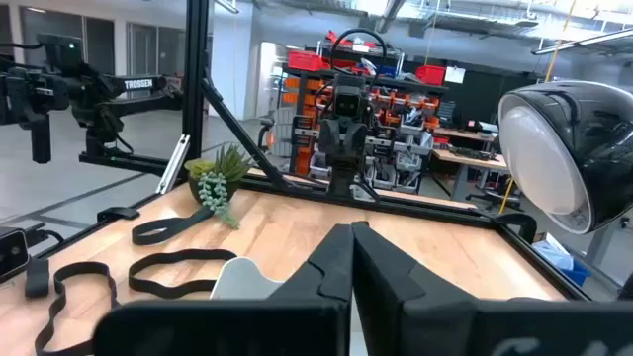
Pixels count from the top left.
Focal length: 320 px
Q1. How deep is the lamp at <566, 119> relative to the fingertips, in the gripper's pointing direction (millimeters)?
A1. 135

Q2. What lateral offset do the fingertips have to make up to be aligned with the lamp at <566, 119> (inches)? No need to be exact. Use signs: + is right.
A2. 7

